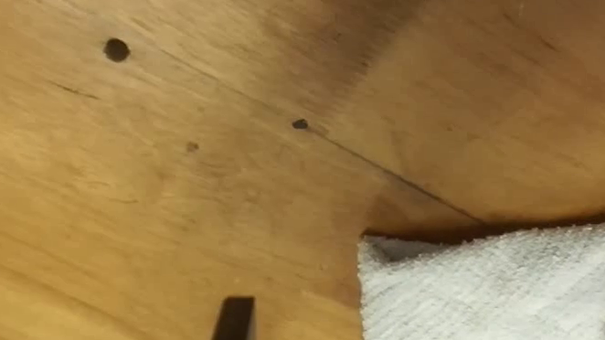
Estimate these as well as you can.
Measured in 3D, the distance from the spot at pixel (374, 97) to the spot at pixel (353, 261) is 8.4cm.
Measured in 3D, the distance from the spot at pixel (546, 183) to the spot at pixel (235, 325) is 19.4cm.
Measured in 3D, the distance from the spot at pixel (88, 5) to the spot at pixel (461, 83) is 14.6cm.
The camera's distance to the spot at pixel (502, 61) comes out to 26.3cm.
The spot at pixel (235, 325) has a depth from the camera of 13.7cm.
The depth at the spot at pixel (88, 5) is 26.1cm.
